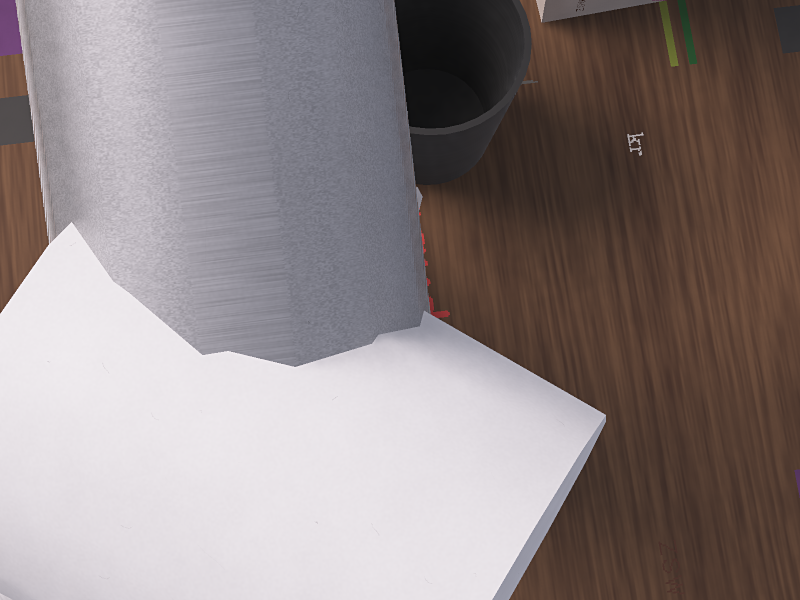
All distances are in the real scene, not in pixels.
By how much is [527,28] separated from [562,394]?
47.1 centimetres

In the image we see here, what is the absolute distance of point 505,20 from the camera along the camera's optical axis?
2.766ft

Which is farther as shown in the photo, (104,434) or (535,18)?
(535,18)

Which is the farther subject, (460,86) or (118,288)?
(460,86)

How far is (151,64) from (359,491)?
85 millimetres

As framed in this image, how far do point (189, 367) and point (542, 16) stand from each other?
1.966 feet

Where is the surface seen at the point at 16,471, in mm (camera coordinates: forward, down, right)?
(350, 31, -70)

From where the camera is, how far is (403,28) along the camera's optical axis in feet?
2.886

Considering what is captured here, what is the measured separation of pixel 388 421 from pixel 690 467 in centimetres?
53.2

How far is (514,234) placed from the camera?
893mm

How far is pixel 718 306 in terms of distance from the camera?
88.3 cm

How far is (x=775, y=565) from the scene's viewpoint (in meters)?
0.847

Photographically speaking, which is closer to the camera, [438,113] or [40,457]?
[40,457]

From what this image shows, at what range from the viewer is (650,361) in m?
0.875

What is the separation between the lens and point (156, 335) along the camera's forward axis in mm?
350

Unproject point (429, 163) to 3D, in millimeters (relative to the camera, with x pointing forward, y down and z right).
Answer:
(859, -61, 13)

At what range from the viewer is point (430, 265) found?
2.915 ft
